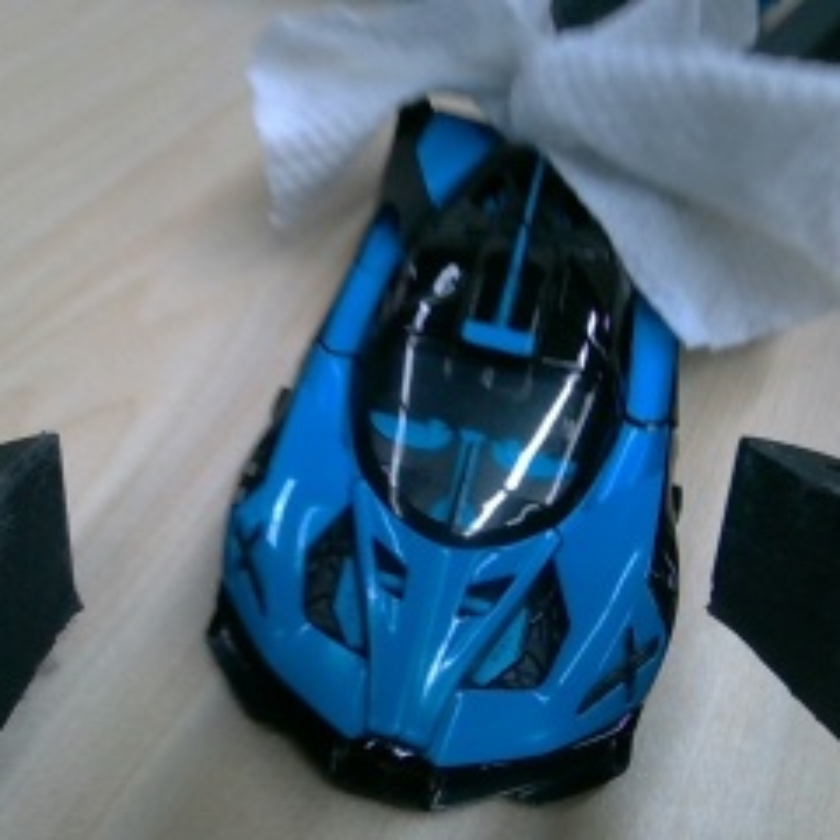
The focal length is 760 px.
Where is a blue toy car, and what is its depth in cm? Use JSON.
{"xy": [442, 628], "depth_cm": 10.9}
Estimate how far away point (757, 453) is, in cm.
8.6
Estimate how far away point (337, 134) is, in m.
0.161
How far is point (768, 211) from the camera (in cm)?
13.3
